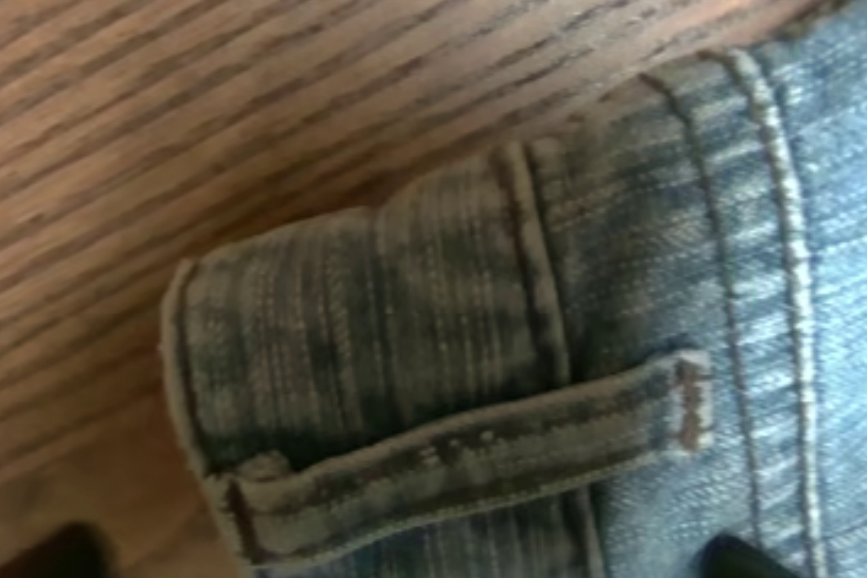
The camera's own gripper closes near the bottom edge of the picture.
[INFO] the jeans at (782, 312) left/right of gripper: right
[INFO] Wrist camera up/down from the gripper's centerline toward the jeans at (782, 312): up
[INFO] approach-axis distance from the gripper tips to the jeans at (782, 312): 1.1 cm
